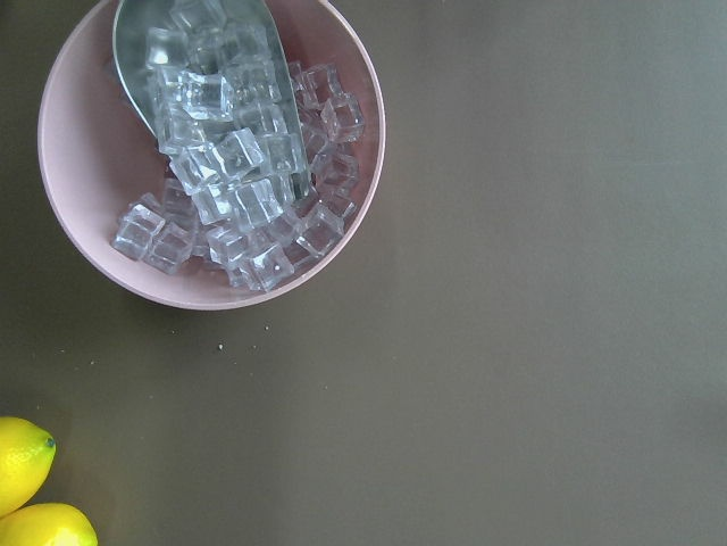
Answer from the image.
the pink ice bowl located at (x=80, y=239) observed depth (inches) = 11.8
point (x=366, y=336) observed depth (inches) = 15.1
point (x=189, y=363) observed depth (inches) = 15.3
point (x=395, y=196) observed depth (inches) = 15.2
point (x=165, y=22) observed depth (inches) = 11.9
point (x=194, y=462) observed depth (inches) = 15.3
